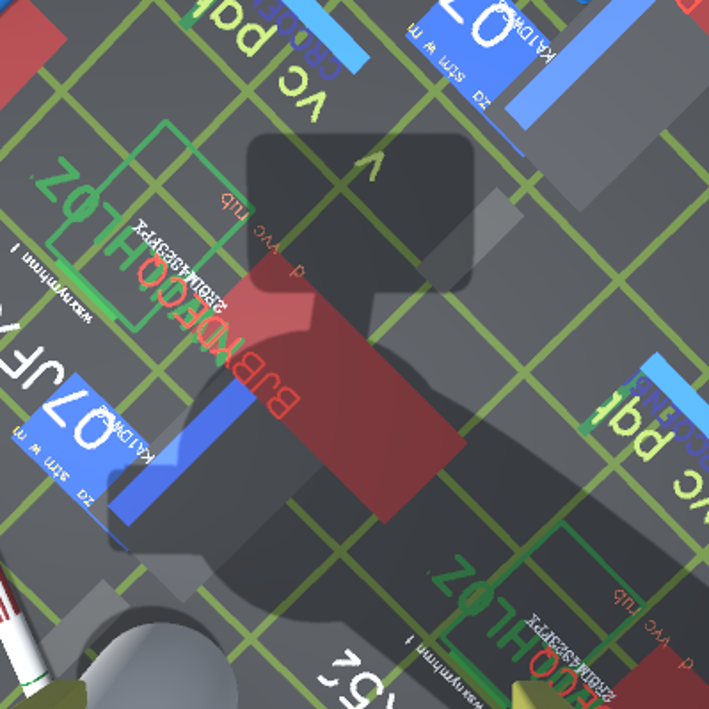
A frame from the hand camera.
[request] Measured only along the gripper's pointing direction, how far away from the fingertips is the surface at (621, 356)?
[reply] 7.2 centimetres
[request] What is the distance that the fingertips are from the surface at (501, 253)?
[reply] 12.0 centimetres
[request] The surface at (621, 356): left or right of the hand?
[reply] right
